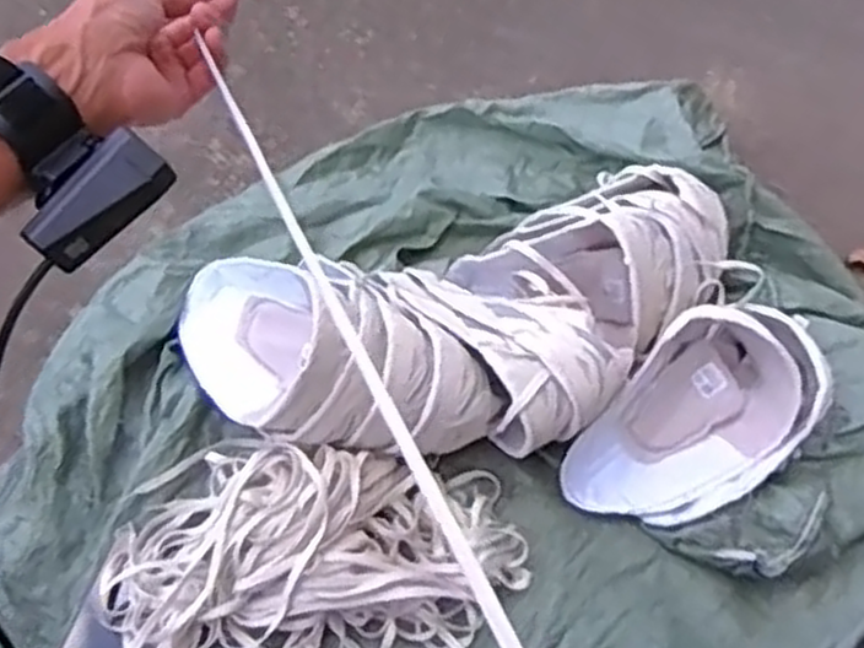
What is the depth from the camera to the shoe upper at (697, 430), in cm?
85.6
